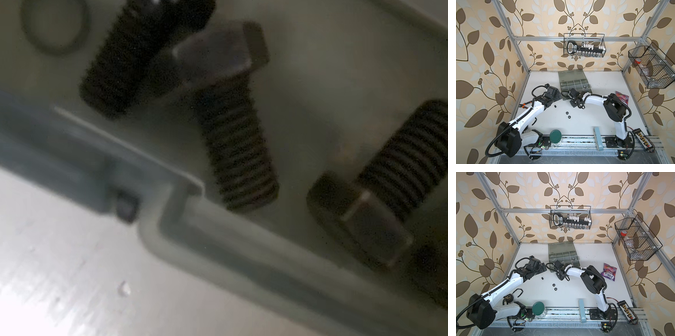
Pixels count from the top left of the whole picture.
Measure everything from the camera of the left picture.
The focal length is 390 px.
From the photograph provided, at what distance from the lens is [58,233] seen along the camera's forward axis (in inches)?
3.53

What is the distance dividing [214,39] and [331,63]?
34 millimetres

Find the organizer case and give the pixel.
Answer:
(45, 147)

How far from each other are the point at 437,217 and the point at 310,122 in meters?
0.039

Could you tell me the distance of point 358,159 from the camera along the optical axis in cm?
9.6

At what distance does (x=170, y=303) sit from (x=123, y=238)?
19 millimetres

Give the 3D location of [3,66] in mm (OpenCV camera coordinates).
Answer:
(-49, -21, 90)

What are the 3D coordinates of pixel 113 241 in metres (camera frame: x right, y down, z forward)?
(-0.026, 0.017, 0.091)

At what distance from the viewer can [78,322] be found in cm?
8.9

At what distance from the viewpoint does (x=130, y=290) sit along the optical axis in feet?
0.298

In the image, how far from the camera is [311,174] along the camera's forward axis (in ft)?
0.310

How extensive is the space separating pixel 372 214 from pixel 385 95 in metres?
0.034

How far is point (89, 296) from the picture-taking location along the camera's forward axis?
0.294 ft

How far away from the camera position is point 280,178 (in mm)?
94

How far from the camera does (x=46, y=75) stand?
9.1 cm
